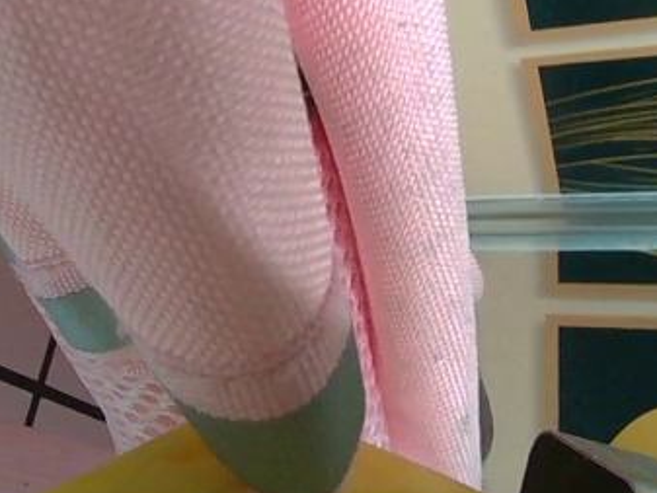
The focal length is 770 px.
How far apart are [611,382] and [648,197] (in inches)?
6.94

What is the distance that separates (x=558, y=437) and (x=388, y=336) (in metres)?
0.08

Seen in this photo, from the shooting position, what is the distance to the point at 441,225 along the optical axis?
0.08 meters

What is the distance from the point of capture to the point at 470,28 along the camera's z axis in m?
0.56

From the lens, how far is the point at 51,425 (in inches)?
9.39

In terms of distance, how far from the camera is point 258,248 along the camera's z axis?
5.5cm

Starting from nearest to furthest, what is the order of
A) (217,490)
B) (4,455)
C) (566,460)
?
1. (217,490)
2. (566,460)
3. (4,455)

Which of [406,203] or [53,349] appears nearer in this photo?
[406,203]

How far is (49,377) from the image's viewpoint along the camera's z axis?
23.8 cm

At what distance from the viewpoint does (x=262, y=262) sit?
56 mm

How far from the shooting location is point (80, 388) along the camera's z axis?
25.1 cm

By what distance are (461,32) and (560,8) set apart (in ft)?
0.23

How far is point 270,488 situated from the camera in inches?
2.59

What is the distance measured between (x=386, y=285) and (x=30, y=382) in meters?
0.18

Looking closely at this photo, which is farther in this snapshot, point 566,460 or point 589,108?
point 589,108

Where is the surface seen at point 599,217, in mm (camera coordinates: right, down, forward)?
(260, -30, 778)

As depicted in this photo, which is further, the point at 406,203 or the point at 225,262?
the point at 406,203

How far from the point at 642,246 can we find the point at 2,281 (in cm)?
67.5

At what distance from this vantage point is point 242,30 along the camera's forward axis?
0.05 metres

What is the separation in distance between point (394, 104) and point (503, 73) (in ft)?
1.86

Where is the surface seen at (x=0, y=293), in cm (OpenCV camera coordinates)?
(-9.6, 1.4, 21.8)

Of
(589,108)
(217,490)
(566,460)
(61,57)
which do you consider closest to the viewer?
(61,57)

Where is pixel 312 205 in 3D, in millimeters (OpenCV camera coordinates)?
(-1, -3, 59)
